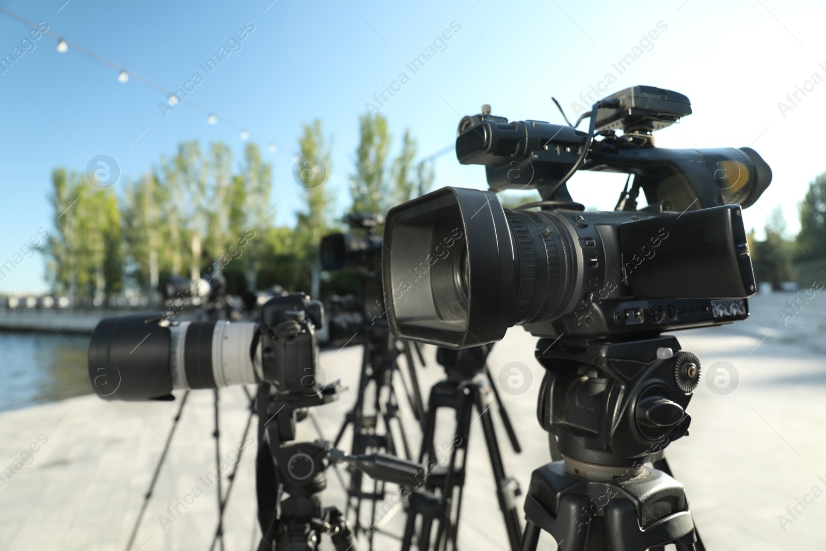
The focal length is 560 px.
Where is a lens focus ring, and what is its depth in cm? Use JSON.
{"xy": [524, 266], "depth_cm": 40.4}
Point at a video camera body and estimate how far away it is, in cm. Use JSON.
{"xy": [574, 241], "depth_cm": 43.6}
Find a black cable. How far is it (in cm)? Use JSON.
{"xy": [586, 141], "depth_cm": 47.4}
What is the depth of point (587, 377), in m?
0.46
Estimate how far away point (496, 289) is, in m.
0.36
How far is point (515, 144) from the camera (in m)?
0.47
